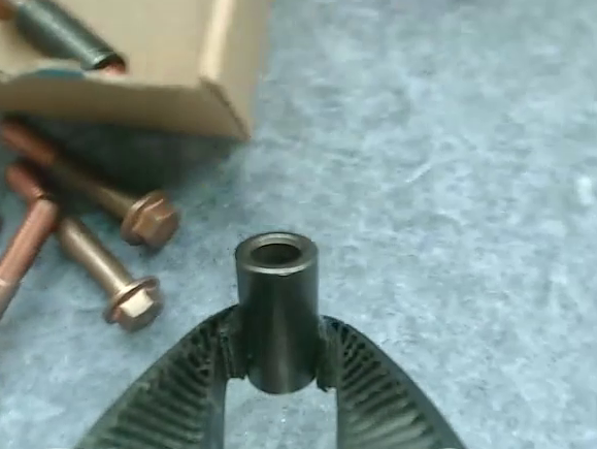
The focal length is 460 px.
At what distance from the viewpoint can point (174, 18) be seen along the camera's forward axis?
0.17 metres

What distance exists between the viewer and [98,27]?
0.569 feet

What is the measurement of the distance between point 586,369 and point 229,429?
0.12m

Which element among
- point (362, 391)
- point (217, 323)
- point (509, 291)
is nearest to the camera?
point (362, 391)

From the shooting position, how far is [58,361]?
0.16 meters

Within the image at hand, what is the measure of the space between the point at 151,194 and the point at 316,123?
2.39 inches

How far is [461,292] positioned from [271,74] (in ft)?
0.33

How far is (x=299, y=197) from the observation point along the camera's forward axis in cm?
16.1

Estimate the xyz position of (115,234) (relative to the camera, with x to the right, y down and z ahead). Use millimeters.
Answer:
(-65, 4, 166)

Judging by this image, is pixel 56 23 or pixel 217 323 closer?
pixel 217 323

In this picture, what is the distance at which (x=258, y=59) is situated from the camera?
6.30 inches

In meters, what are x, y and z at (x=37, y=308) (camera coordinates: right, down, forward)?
(-0.092, 0.030, 0.166)

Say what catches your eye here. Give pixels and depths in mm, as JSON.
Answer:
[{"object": "dark sleeve", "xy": [275, 294], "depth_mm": 103}, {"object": "bolts", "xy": [120, 213], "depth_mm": 154}]

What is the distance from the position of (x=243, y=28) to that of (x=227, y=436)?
129 millimetres

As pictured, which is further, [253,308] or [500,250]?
[500,250]

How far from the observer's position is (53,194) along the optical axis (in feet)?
0.54

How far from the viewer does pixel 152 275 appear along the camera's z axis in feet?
0.51

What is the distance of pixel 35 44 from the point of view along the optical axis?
16.0 cm
